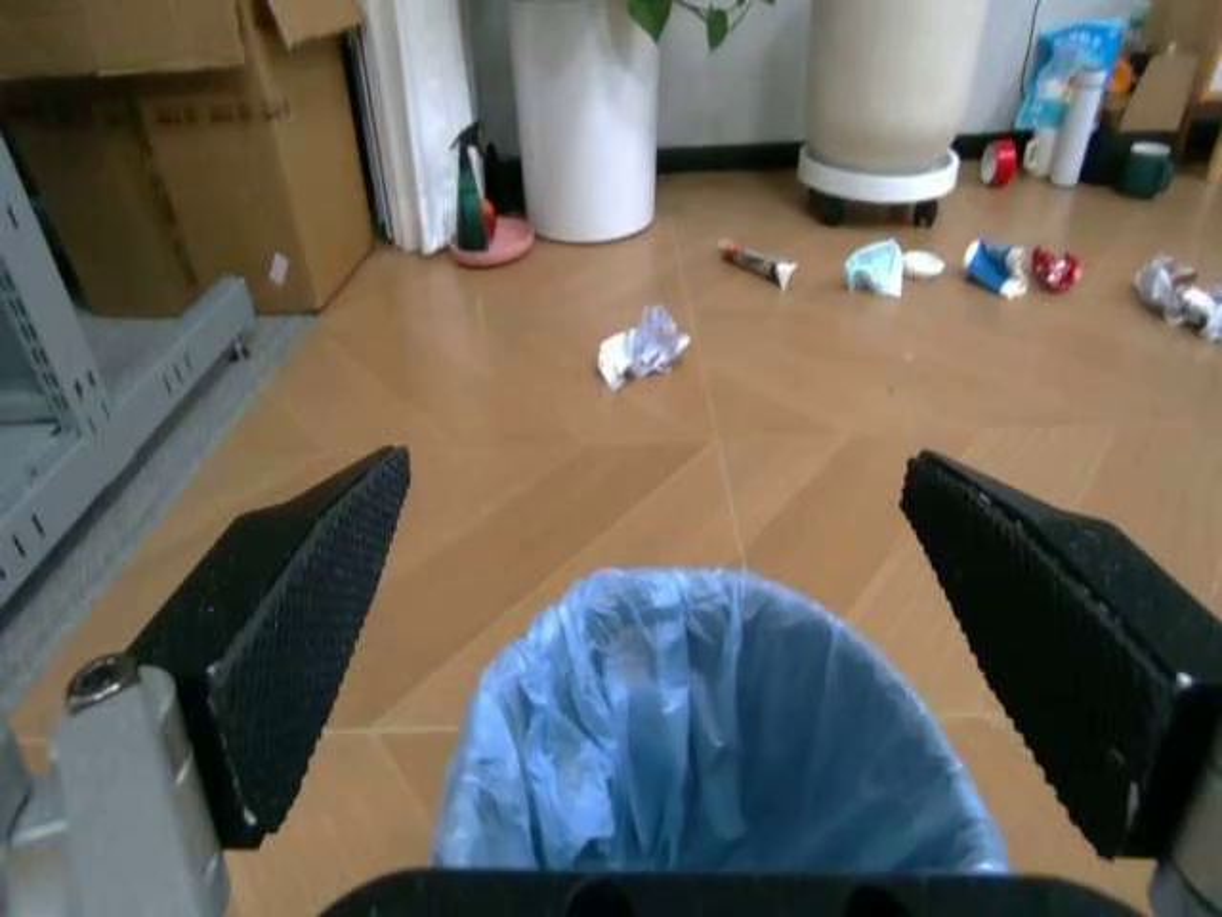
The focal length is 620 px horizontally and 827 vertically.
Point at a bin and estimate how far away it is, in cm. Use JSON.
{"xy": [716, 747], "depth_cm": 38.1}
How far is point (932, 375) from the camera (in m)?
1.000
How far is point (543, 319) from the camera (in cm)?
118.5
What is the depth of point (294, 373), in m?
1.068
